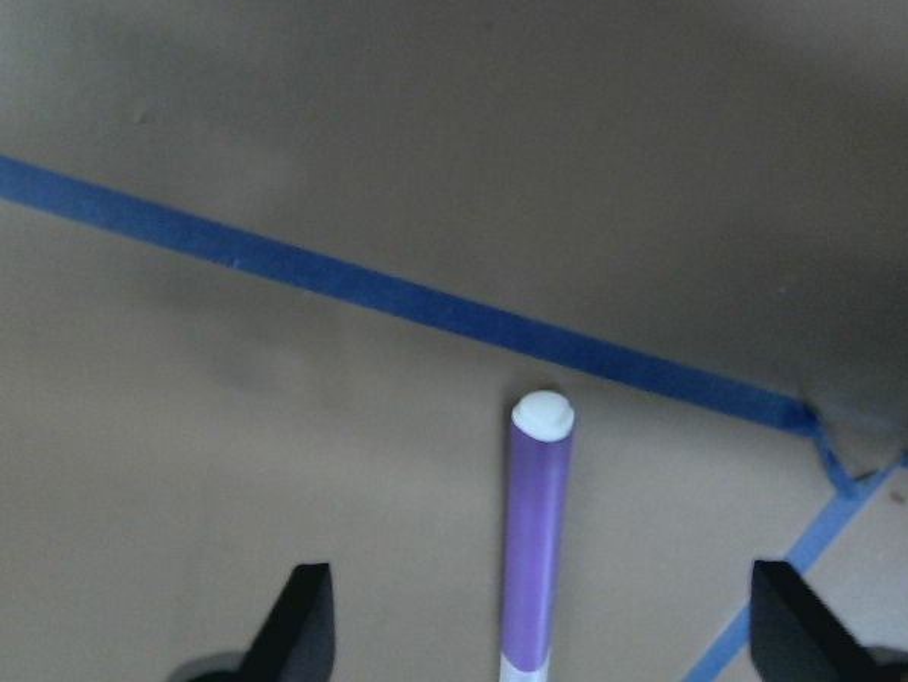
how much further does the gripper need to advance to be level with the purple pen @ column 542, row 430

16 mm.

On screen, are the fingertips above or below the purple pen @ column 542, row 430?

Below.

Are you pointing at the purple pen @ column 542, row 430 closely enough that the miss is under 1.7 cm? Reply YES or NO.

NO.

